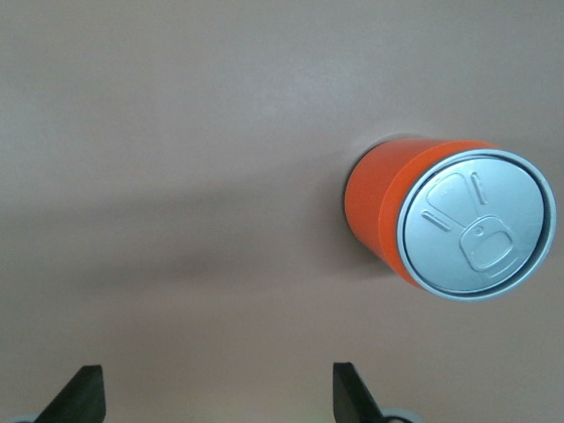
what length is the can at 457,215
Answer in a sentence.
A ruler laid along the can at 457,215 would read about 25.2 centimeters.

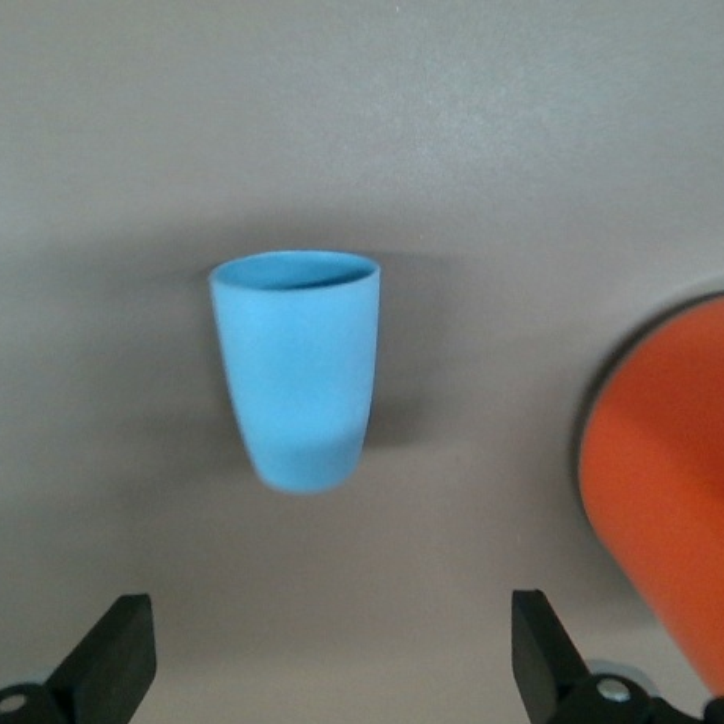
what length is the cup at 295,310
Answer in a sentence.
A ruler laid along the cup at 295,310 would read about 12.2 centimeters.

